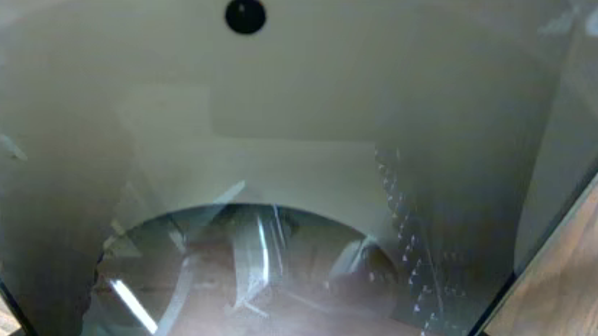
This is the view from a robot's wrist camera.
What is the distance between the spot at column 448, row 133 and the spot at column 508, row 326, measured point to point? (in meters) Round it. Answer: 0.30 m
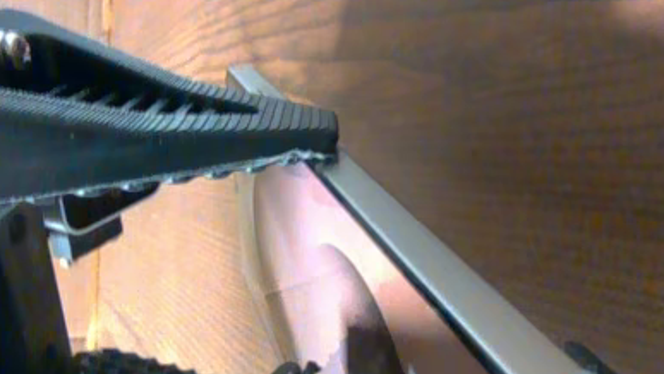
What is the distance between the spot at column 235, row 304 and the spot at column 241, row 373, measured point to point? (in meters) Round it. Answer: 0.04 m
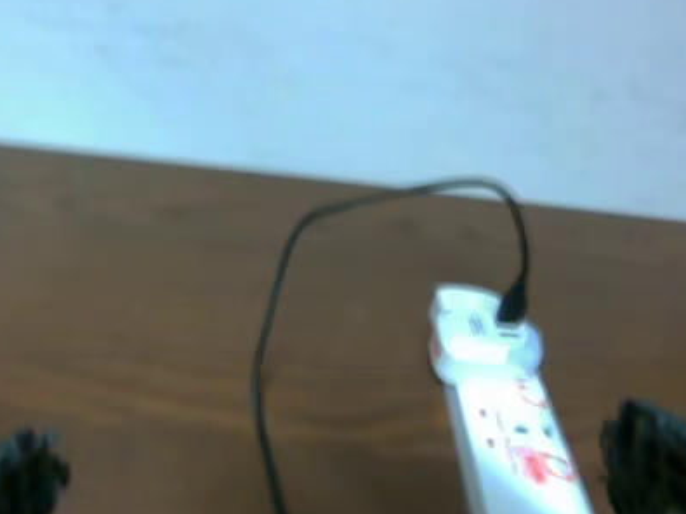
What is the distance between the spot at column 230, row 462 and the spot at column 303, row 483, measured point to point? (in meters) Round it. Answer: 0.05 m
